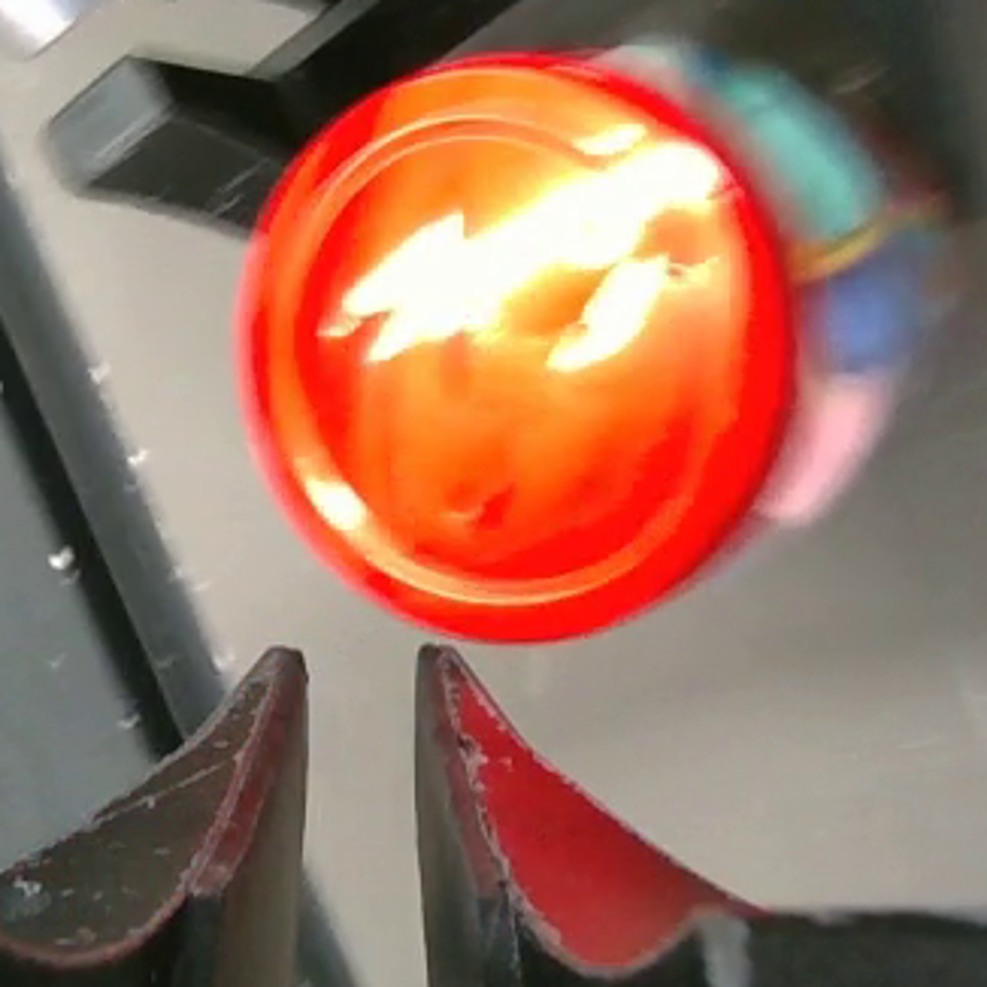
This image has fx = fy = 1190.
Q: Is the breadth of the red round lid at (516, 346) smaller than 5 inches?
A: yes
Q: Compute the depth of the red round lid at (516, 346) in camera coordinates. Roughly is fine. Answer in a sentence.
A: In this image, the depth of the red round lid at (516, 346) is roughly 5 inches.
